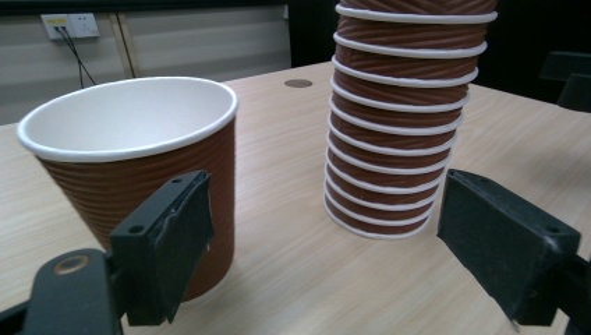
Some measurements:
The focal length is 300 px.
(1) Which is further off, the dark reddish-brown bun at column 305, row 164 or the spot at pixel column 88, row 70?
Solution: I can't see the dark reddish-brown bun here.
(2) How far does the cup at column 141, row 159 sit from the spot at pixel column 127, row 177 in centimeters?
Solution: 1.0 centimetres
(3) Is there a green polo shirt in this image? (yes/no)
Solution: no
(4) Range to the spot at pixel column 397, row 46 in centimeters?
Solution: 15.3 centimetres
